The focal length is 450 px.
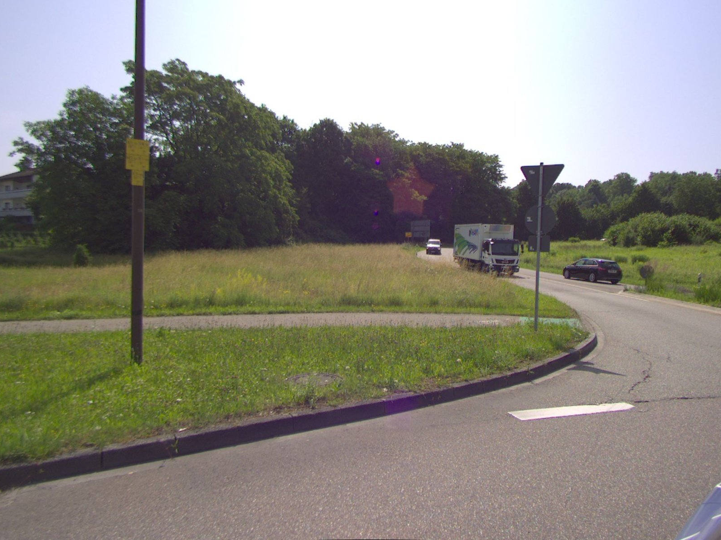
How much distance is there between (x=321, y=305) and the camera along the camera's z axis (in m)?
13.3

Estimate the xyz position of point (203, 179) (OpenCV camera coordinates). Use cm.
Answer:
(-1570, -873, 4527)

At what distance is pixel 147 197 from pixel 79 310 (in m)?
38.8

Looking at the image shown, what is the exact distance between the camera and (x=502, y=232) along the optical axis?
1268 inches

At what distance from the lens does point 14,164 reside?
140 ft

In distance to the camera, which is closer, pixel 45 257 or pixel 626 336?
pixel 626 336

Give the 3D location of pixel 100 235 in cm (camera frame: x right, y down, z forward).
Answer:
(-2509, -326, 4381)

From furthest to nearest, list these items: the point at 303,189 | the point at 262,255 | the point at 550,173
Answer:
the point at 303,189 > the point at 262,255 > the point at 550,173

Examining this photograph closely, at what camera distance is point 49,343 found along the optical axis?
7.20 meters

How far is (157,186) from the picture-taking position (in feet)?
150

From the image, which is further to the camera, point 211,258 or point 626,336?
point 211,258

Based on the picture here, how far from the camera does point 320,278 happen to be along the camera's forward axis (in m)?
19.1

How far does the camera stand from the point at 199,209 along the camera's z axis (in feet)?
168

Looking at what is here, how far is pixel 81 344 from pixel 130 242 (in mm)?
39825

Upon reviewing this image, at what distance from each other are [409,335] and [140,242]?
40.9 metres

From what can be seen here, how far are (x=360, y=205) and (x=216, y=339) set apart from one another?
2846 inches

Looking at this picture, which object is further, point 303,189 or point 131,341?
point 303,189

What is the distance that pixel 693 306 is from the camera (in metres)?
14.8

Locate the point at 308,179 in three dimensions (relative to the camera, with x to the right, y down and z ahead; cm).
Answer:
(-893, -1507, 7743)

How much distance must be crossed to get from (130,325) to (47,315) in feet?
8.75

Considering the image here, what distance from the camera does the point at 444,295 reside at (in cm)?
1464

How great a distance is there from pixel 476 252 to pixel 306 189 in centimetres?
4250

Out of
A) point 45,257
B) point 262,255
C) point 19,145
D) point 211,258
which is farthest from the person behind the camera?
point 19,145
